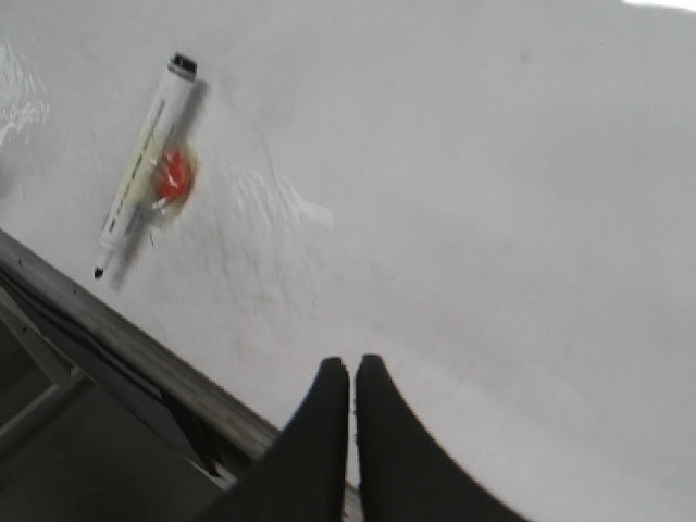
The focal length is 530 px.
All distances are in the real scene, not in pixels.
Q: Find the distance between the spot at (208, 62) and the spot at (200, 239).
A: ~0.105 m
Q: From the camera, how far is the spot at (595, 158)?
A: ~0.213 m
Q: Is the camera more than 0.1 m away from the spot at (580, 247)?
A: yep
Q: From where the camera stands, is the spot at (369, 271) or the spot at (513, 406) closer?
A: the spot at (513, 406)
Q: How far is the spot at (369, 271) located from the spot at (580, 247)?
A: ~0.096 m
